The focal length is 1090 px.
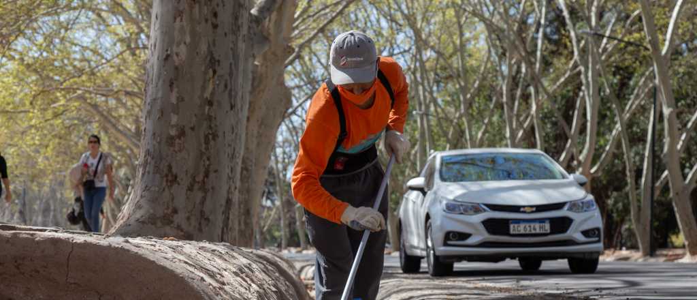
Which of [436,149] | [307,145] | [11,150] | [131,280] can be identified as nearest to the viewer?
[131,280]

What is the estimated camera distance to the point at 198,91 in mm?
8484

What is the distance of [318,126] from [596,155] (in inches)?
1387

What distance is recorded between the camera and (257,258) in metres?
6.45

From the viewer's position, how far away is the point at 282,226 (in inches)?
2031

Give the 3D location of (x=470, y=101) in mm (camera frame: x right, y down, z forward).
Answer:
(4159, -1633, 36969)

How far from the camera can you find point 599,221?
41.4ft

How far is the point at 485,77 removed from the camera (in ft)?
117

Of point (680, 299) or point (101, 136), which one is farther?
point (101, 136)

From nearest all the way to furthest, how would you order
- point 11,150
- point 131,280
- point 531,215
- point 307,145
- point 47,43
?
1. point 131,280
2. point 307,145
3. point 531,215
4. point 47,43
5. point 11,150

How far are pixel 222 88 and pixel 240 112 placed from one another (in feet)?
1.47

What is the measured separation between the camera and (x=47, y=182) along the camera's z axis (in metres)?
49.8

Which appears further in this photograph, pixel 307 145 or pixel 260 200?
pixel 260 200

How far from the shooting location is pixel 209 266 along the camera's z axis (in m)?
4.89

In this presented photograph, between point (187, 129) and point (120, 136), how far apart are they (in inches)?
702

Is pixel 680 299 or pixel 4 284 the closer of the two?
pixel 4 284

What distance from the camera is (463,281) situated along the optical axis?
12.1m

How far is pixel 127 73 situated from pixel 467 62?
13.8 m

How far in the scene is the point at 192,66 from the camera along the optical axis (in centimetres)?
848

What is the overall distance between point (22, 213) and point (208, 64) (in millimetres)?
45410

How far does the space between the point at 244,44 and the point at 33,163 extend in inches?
1406

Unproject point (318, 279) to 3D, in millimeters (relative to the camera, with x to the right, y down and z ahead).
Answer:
(-148, 631, 5316)

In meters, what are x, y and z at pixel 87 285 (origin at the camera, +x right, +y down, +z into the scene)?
(-1.01, 0.52, 4.22)
